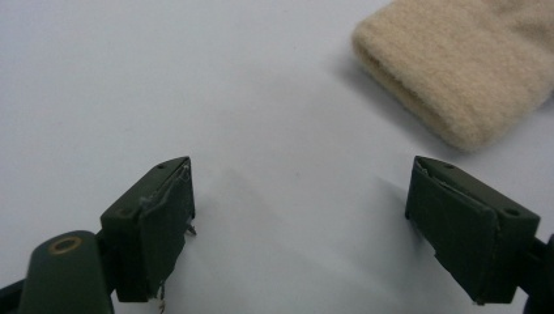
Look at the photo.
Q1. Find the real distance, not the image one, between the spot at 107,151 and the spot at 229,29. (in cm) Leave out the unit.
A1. 8.8

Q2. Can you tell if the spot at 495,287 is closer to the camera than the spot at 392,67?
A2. Yes

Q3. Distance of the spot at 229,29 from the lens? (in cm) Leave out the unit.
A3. 15.4

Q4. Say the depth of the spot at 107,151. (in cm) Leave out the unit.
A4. 12.0

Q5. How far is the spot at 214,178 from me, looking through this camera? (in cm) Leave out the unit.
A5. 11.4

